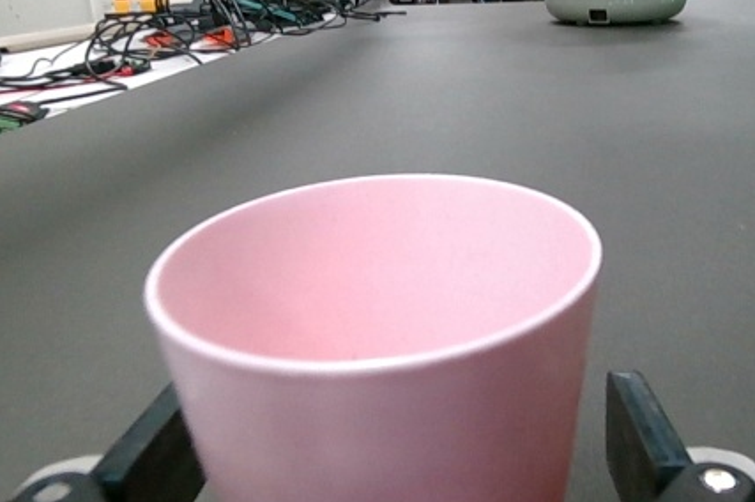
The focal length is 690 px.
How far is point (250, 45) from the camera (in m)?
1.136
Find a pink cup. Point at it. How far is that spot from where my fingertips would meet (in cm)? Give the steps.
Where the fingertips would meet: at (413, 420), depth ~ 16.4 cm
Pink cup: at (373, 338), depth ~ 15.1 cm
Ahead = object depth - fingertip depth = 15.1 - 16.4 = -1.3 cm
Right of the fingertips ~ -0.8 cm
Down from the fingertips ~ -2.3 cm
Straight-line distance = sqrt(ahead**2 + right**2 + down**2) = sqrt((-1.3)**2 + (-0.8)**2 + (-2.3)**2) = 2.8 cm
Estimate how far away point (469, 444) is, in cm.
9.4
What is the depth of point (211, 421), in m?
0.098
